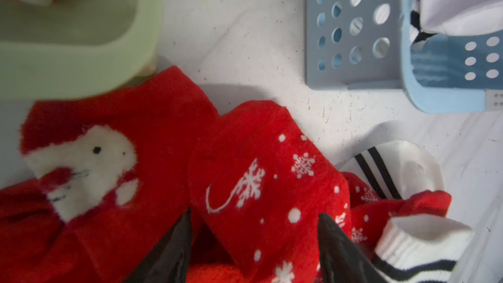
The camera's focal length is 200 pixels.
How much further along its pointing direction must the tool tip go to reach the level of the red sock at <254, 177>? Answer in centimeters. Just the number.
1.6
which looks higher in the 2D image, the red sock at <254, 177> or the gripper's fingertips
the red sock at <254, 177>
